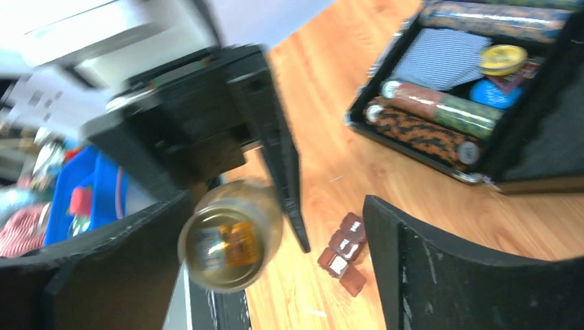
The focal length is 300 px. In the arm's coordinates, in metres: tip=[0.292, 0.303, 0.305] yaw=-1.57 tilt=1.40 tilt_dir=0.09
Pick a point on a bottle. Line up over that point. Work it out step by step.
Bottle: pixel (230, 240)
Where the gripper would land: (399, 273)
Gap right in the picture ≈ -0.011 m
Gap up in the picture ≈ -0.023 m (as if seen from straight overhead; perspective puts the point's pixel above the landing spot)
Picture right, in the arm's axes = (cos(yaw), sin(yaw)) = (cos(-1.57), sin(-1.57)) = (0.001, -1.000)
Picture up, in the arm's axes = (-sin(yaw), cos(yaw)) = (1.000, 0.001)
Move = gap right × picture right + gap up × picture up = -0.011 × (0.001, -1.000) + (-0.023) × (1.000, 0.001) = (-0.023, 0.011) m
Target = tip + move = (0.292, 0.303) + (-0.023, 0.011) = (0.269, 0.314) m
Distance to move = √((-0.023)² + 0.011²) = 0.025 m
Already lined up (within 0.02 m)? 0.025 ≥ 0.02, so no
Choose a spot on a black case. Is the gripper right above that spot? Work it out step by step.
Black case: pixel (529, 161)
Where the gripper would land: (399, 273)
Gap right in the picture ≈ 0.157 m
Gap up in the picture ≈ 0.086 m
Picture right, in the arm's axes = (cos(yaw), sin(yaw)) = (cos(-1.57), sin(-1.57)) = (0.001, -1.000)
Picture up, in the arm's axes = (-sin(yaw), cos(yaw)) = (1.000, 0.001)
Move = gap right × picture right + gap up × picture up = 0.157 × (0.001, -1.000) + 0.086 × (1.000, 0.001) = (0.086, -0.157) m
Target = tip + move = (0.292, 0.303) + (0.086, -0.157) = (0.378, 0.146) m
Distance to move = √(0.086² + (-0.157)²) = 0.179 m
Lined up (within 0.02 m)? 0.179 ≥ 0.02, so no
